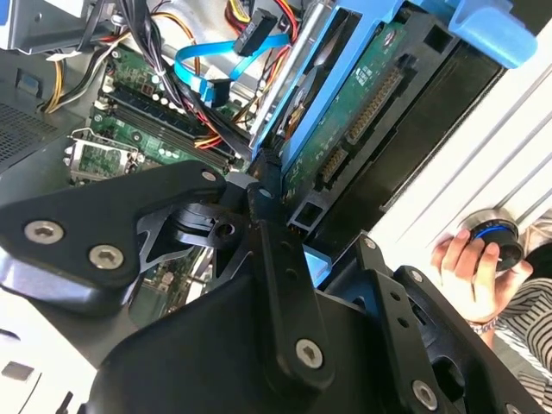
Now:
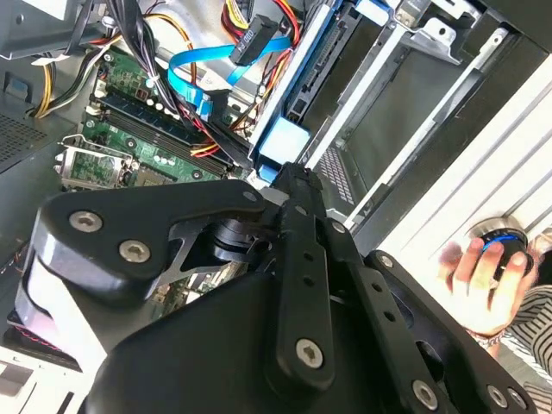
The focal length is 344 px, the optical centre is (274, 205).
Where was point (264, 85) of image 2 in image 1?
[264, 80]
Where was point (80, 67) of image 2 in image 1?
[89, 64]
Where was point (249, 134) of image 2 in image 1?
[250, 127]
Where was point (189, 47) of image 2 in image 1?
[193, 43]
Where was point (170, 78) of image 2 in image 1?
[176, 69]
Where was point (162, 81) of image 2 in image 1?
[168, 75]
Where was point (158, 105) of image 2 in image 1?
[163, 100]
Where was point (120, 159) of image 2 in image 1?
[126, 152]
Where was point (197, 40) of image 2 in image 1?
[201, 37]
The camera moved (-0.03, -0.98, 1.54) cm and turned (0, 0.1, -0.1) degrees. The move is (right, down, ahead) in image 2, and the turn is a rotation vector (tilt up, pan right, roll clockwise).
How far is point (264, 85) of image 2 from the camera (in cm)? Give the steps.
Match in image 1: (264, 80)
Lens distortion: small
Corrected for the turn = (264, 80) rotated by (0, -0.1, 0.1) degrees = (264, 80)
Parallax in y = 80 - 85 = -5 px, too small to triangulate
Estimated depth ≈ 27.0 cm
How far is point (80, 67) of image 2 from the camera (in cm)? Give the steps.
Match in image 1: (89, 64)
Lens distortion: small
Corrected for the turn = (89, 64) rotated by (0, -0.1, 0.1) degrees = (88, 64)
Parallax in x = 88 - 80 = 8 px, too small to triangulate
Estimated depth ≈ 31.9 cm
